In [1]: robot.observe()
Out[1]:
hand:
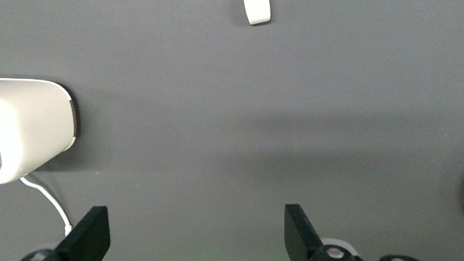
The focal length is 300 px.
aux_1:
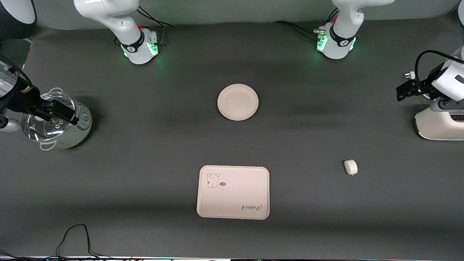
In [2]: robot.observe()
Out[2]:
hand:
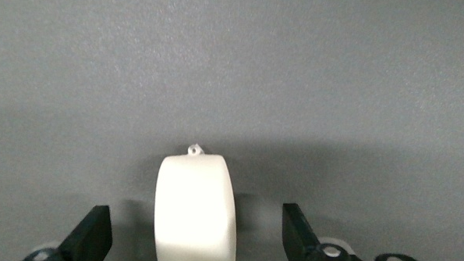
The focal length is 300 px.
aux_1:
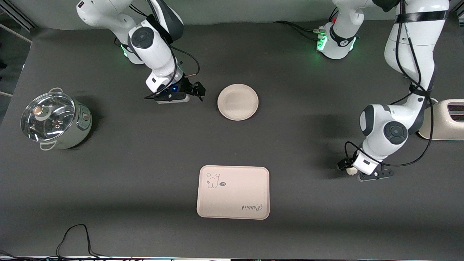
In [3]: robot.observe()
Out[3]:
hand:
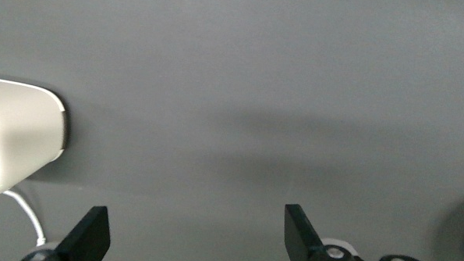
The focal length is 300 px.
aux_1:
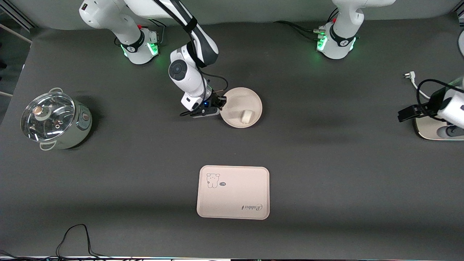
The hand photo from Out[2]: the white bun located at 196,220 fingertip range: 1.0 in.
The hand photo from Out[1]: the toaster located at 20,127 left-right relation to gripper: Left.
